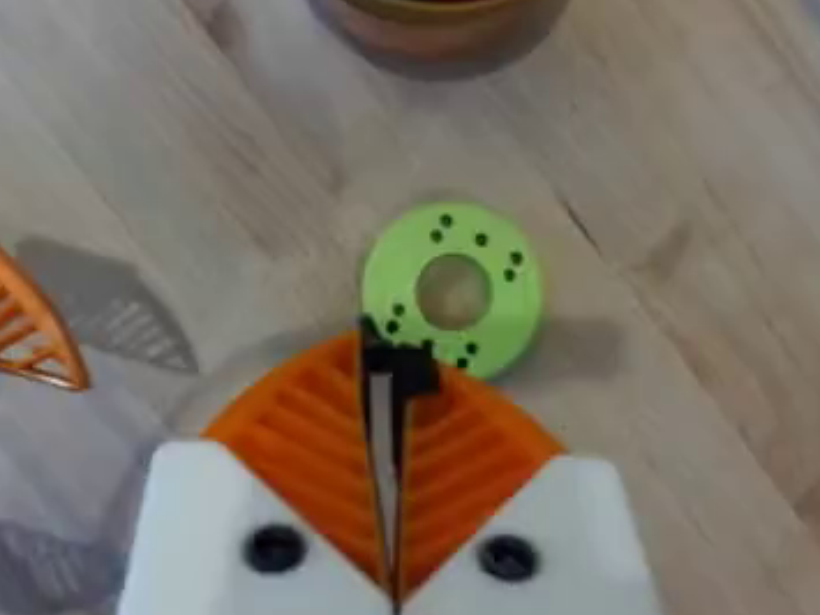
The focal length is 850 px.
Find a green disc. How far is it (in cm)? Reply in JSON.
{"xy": [449, 227], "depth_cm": 40.7}
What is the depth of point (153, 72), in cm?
41.6
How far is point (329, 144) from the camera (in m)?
0.42
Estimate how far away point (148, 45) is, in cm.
41.5
